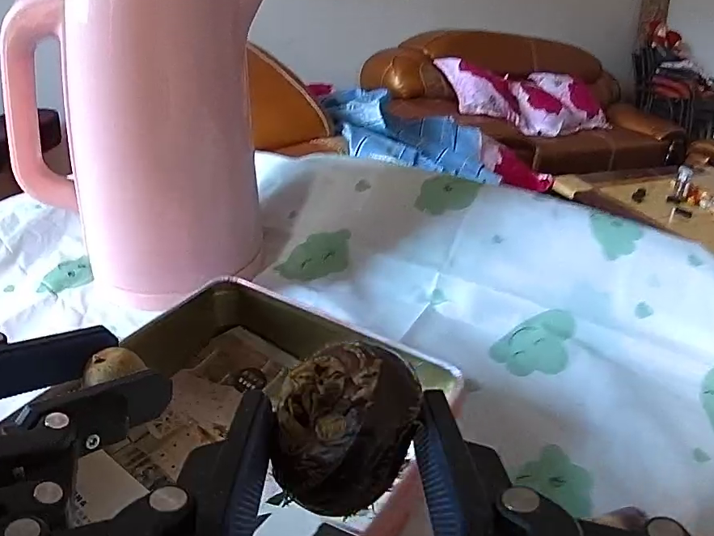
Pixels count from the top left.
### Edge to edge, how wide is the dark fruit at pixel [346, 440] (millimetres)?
31 mm.

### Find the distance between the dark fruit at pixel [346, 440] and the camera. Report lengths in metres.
0.098 m.

